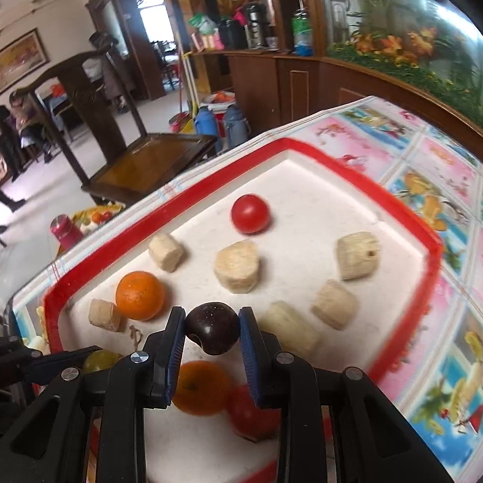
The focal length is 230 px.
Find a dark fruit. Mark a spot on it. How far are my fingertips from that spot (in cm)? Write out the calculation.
Where the fingertips would meet: at (210, 317), depth ≈ 12.9 cm
Dark fruit: at (211, 325), depth ≈ 10.5 cm
Forward = object depth - fingertip depth = 10.5 - 12.9 = -2.4 cm
Right of the fingertips ≈ 0.0 cm
Down from the fingertips ≈ -0.3 cm
Total distance = √(forward² + right² + down²) = √((-2.4)² + 0.0² + (-0.3)²) = 2.4 cm
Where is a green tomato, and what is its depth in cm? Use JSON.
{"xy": [102, 360], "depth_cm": 11.5}
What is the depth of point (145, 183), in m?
0.71
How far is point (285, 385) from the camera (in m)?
0.07
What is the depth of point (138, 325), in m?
0.16
